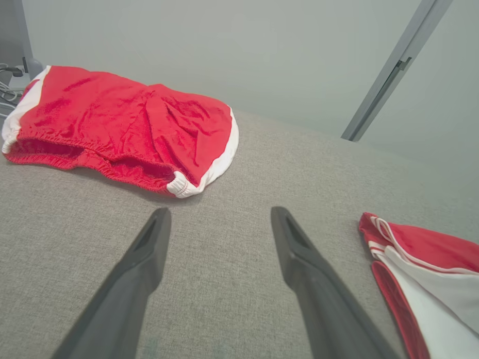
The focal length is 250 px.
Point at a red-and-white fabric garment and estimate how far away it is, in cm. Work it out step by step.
Position in the image: (152, 134)
Opposite edges: (15, 108), (234, 154)
Size in the image = √((234 - 15)² + (154 - 108)²) = 224 px
Actual size ≈ 27.3 cm
Distance from the camera = focal length × actual size / size in the image = 250 × 27.3 / 224 = 30.5 cm
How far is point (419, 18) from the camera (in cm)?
56.5
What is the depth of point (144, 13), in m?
0.607
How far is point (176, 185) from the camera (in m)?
0.232
